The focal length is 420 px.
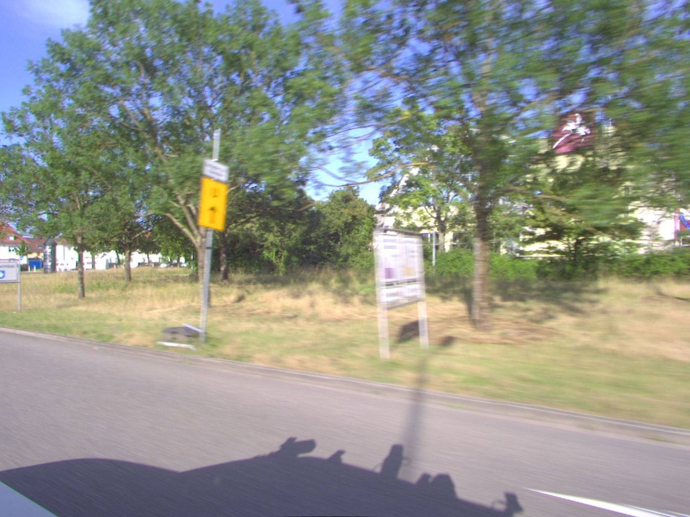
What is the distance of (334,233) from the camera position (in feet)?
114

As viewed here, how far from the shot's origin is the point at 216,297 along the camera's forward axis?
16.9 meters

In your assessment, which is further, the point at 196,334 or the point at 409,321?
the point at 409,321

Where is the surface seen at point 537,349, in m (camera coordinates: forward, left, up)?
(7.65, -3.40, -1.56)

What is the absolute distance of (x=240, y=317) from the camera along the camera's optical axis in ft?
38.0

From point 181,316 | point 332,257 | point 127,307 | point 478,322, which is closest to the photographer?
point 478,322

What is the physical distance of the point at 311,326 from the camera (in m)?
10.4

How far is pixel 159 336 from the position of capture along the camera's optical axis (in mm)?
8244

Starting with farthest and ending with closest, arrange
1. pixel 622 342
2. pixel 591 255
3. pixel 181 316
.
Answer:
pixel 591 255 → pixel 181 316 → pixel 622 342

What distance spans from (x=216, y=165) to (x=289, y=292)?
9.27m

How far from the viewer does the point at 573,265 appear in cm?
2502

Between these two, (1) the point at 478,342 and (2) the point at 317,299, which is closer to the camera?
(1) the point at 478,342

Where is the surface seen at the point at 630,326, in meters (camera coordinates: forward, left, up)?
(8.98, -5.88, -1.35)

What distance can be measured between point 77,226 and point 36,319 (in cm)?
674

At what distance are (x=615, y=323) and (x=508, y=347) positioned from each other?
3.24 meters

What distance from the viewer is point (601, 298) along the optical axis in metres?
13.3

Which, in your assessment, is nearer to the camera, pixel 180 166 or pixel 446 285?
pixel 180 166

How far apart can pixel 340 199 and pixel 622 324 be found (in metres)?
26.4

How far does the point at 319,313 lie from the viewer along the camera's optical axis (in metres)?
12.2

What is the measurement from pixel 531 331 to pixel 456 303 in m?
4.56

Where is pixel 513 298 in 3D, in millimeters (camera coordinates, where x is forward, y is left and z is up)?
(14440, -5635, -1299)

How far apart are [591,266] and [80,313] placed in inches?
980

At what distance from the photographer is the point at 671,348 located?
7.44 m
